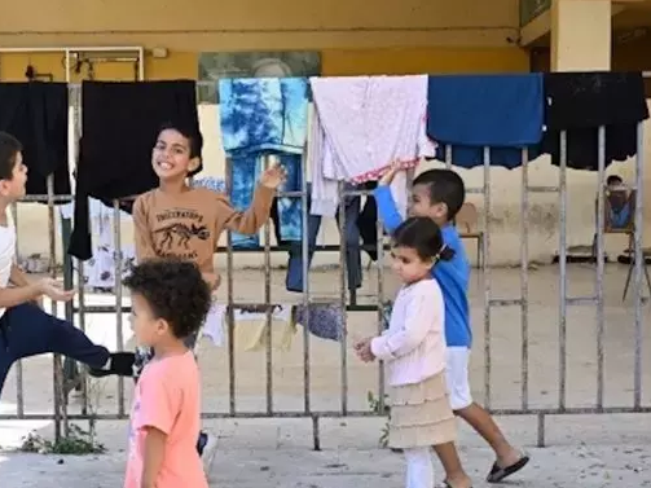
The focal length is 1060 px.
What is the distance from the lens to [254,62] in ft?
61.8

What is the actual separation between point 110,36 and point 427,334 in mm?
15924

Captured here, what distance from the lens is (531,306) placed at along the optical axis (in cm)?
1115

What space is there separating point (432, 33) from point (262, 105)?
14.4 m

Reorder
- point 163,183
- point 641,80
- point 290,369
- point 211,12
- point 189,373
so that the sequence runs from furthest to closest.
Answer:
point 211,12 → point 290,369 → point 641,80 → point 163,183 → point 189,373

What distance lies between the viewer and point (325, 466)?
5.14m

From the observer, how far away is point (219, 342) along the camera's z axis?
518cm

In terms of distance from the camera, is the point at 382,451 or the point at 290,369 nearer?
the point at 382,451

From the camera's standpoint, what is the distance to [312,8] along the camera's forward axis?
19.0 m

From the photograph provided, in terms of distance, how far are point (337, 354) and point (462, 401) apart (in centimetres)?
385

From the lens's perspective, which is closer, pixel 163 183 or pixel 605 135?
pixel 163 183

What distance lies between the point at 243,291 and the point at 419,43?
8.59 metres

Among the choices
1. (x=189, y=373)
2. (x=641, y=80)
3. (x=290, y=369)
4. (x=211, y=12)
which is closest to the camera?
(x=189, y=373)

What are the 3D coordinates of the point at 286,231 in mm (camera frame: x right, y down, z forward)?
(-209, -70, 5700)

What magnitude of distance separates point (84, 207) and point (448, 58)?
48.2 feet

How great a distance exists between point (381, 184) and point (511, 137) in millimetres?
784

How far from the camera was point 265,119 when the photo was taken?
5299 mm

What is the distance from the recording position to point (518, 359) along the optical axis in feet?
26.9

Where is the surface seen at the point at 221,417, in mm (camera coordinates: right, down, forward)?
(-537, 900, 5486)

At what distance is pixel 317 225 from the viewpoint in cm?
580

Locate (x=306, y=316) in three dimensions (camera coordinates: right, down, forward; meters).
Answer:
(-0.10, 0.38, 5.55)

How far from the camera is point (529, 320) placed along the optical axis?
1024 cm

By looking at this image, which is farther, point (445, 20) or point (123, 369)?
point (445, 20)
